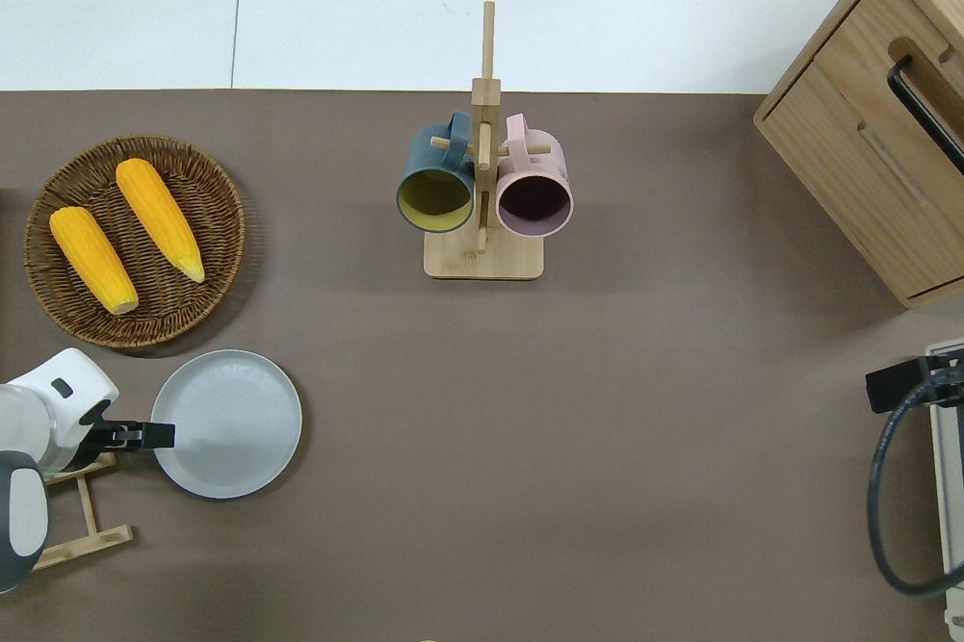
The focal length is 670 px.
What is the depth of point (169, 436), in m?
0.762
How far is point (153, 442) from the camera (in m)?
0.732
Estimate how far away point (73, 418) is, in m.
0.618
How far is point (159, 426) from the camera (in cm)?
74.3
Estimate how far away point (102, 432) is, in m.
0.692
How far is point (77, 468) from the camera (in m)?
0.679
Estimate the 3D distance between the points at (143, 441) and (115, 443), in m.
0.029
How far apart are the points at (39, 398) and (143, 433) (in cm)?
12.4
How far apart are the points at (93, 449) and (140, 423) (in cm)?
5.0
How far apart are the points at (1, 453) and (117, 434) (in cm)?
18.3
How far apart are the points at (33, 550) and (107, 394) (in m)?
0.151
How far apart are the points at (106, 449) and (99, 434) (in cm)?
4.9
